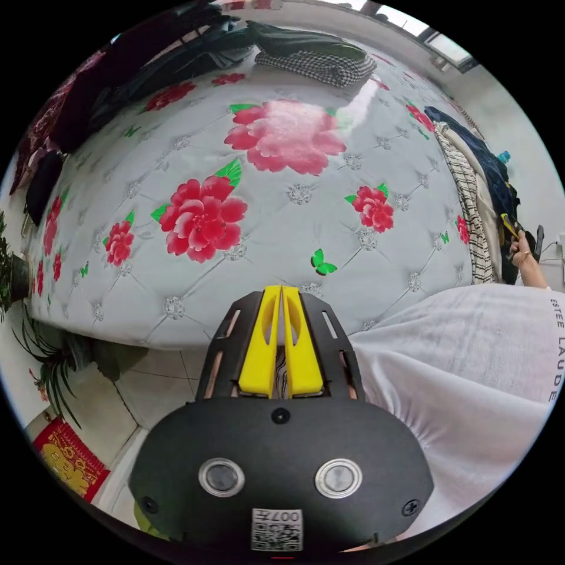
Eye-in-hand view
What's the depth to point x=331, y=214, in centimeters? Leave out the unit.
21.5
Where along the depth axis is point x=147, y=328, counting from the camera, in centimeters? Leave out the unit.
19.7
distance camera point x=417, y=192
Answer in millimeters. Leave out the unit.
234
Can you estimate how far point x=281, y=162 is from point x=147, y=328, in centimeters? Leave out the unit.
32.0
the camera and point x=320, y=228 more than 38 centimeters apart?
No.
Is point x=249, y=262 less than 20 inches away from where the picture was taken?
Yes.
